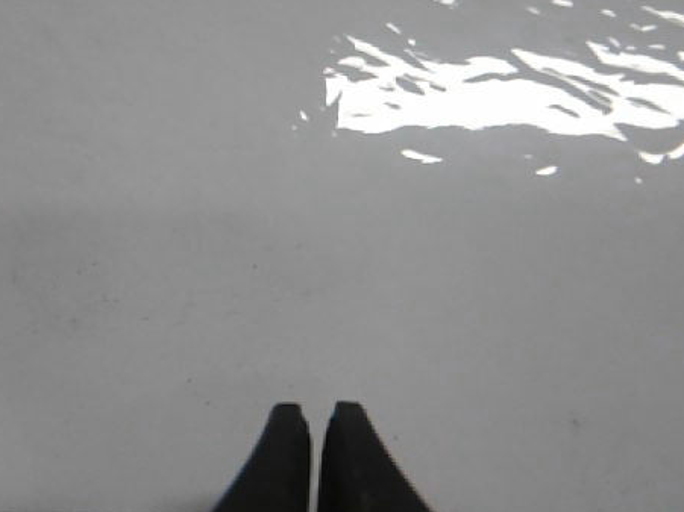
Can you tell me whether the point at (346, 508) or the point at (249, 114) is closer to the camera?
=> the point at (346, 508)
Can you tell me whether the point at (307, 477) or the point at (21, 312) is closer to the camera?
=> the point at (307, 477)
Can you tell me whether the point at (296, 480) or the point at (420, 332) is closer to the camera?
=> the point at (296, 480)
